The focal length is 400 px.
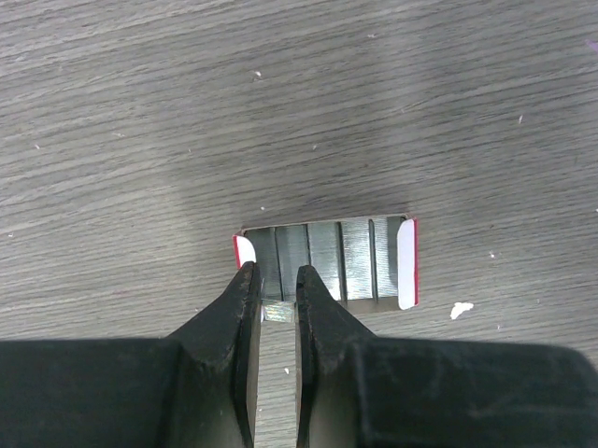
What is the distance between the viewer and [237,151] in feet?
0.532

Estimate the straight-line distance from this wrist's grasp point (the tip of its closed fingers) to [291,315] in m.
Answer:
0.035

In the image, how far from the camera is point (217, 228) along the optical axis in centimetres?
17.1

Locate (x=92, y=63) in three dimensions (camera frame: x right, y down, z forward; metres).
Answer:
(-0.081, -0.063, 0.153)

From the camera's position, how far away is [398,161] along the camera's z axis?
0.164 metres

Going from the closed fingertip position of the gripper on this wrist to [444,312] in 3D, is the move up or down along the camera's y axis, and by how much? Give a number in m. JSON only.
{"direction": "down", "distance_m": 0.020}

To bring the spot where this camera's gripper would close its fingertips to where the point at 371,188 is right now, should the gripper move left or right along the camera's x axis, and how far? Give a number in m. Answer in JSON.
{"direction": "right", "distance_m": 0.039}

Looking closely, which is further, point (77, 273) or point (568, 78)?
point (77, 273)

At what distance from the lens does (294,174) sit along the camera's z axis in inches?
6.48

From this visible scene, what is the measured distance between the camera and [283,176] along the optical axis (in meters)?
0.165

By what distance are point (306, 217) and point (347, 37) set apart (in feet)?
0.231

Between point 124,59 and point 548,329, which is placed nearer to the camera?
point 124,59

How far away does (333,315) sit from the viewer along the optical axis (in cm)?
9.4

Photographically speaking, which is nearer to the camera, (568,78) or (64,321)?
(568,78)

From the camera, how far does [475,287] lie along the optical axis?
0.178 metres

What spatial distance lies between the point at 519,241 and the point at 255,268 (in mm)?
113

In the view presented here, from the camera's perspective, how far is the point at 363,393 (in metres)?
0.036

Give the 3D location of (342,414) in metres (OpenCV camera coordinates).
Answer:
(0.005, 0.022, 0.046)

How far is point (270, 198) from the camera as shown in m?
0.167

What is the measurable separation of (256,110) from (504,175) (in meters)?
0.102

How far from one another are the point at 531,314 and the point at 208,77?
0.170m

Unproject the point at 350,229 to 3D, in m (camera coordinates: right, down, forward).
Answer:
(0.021, 0.002, 0.164)

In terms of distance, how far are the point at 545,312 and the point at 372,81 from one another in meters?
0.126

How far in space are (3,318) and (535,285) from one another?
24.2cm

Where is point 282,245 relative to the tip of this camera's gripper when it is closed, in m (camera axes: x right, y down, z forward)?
(0.003, -0.010, 0.018)
